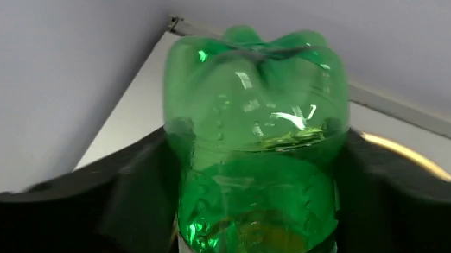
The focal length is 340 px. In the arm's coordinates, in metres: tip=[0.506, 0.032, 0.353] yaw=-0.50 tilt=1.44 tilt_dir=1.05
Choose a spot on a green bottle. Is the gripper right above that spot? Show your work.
Green bottle: pixel (257, 109)
Where the gripper would land: (257, 124)
Offset right in the image ~ -0.005 m
Offset up in the image ~ -0.016 m (measured parallel to the ground, though from here the point appears above the landing spot)
Image right, in the arm's axes = (cos(yaw), sin(yaw)) = (cos(-0.50), sin(-0.50)) = (0.878, -0.479)
Image up, in the arm's axes = (-sin(yaw), cos(yaw)) = (0.479, 0.878)
Move = offset right * image right + offset up * image up = -0.005 * (0.878, -0.479) + (-0.016) * (0.479, 0.878) = (-0.012, -0.012) m
Goal = tip + move = (0.506, 0.032) + (-0.012, -0.012) = (0.494, 0.020) m
Length of the move = sqrt((-0.012)**2 + (-0.012)**2) = 0.017 m
Lined up (within 0.02 m)? 0.017 < 0.02, so yes
